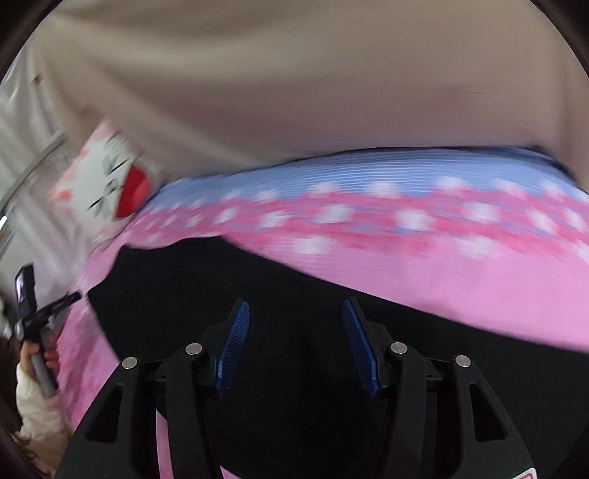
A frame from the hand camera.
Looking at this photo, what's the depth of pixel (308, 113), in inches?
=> roughly 10.2 in
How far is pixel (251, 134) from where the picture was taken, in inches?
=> roughly 13.3 in
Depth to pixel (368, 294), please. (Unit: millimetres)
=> roughly 201 mm
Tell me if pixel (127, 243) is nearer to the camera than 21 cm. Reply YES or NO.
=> NO
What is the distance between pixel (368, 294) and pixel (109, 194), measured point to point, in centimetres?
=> roughly 74.6 cm
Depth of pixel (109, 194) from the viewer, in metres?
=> roughly 0.518 m
